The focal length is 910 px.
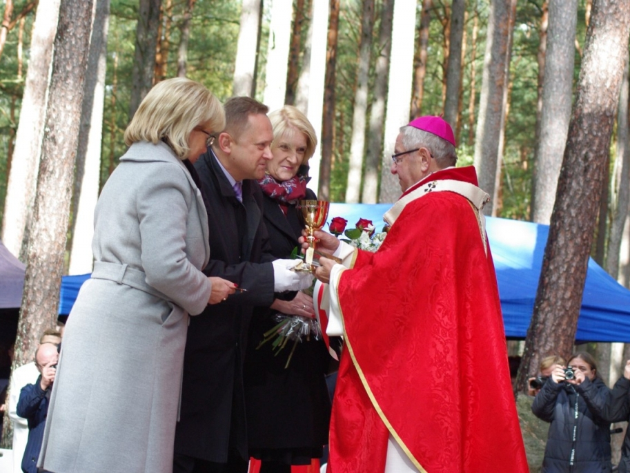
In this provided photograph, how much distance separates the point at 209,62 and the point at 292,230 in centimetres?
2967

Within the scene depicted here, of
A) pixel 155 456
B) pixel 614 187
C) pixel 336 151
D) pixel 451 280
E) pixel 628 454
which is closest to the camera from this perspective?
pixel 155 456

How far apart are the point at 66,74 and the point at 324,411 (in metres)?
5.89

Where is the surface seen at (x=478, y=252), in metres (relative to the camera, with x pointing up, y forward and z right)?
(-0.07, 4.09, 0.73)

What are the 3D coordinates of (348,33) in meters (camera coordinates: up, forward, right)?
(7.18, 32.29, 1.17)

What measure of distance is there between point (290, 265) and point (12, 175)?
11.5 meters

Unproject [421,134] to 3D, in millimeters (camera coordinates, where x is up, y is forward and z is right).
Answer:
(477, 4298, 503)

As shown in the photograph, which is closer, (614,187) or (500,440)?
(500,440)

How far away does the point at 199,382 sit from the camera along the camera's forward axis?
12.1 feet

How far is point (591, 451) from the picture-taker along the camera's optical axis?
6.56 m

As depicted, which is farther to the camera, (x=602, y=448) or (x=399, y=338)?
(x=602, y=448)

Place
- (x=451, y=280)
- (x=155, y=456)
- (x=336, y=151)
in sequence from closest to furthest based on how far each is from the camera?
(x=155, y=456)
(x=451, y=280)
(x=336, y=151)

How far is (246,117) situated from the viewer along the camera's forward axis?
154 inches

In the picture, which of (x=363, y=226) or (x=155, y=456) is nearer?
(x=155, y=456)

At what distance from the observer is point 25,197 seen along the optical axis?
14099 millimetres

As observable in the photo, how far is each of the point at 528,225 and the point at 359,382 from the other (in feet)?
27.8

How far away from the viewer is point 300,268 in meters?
3.93

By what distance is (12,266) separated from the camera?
35.2ft

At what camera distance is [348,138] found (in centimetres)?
3755

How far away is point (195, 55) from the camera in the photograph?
33.8 meters

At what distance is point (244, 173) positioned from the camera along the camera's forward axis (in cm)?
393

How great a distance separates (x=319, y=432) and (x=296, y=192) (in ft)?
3.65

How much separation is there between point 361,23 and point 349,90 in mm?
9164
